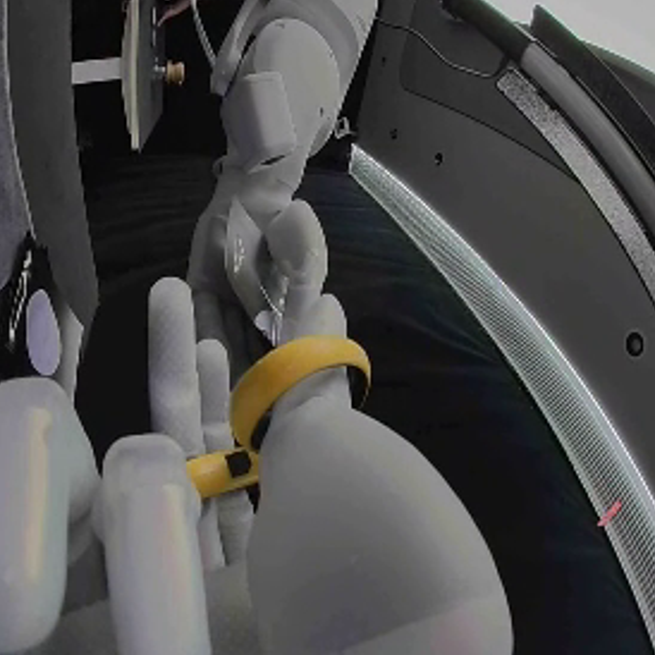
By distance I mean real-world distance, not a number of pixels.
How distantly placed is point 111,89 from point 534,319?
2991mm

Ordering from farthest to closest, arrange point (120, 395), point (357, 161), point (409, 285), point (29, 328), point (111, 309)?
point (357, 161), point (409, 285), point (111, 309), point (120, 395), point (29, 328)

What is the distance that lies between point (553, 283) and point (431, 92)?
1262 mm

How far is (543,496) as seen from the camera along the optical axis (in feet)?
3.380

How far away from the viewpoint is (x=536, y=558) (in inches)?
33.03

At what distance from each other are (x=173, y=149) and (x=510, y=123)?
236.0cm

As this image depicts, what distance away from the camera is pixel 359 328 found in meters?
1.341

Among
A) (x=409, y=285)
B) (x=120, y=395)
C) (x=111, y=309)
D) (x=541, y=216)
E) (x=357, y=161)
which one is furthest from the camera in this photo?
(x=357, y=161)

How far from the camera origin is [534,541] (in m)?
0.882

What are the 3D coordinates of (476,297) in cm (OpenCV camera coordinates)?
(83.9, -15.8, 174.1)

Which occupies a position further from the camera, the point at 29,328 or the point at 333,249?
the point at 333,249

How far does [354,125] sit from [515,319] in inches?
79.23

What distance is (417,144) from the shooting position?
212.5 cm

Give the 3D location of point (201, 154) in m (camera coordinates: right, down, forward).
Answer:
(-1.001, -1.201, 2.480)

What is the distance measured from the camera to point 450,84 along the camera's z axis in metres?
1.774

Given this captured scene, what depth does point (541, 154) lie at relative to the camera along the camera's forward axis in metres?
1.313

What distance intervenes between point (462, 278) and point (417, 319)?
1.635 feet

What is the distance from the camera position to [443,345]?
1.473m

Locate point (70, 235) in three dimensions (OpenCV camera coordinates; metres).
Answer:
(-0.395, -0.138, 0.406)

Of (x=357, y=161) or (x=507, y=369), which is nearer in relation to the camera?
(x=507, y=369)

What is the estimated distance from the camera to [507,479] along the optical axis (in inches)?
40.80

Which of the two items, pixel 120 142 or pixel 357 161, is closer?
pixel 120 142

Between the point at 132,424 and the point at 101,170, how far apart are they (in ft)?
6.403
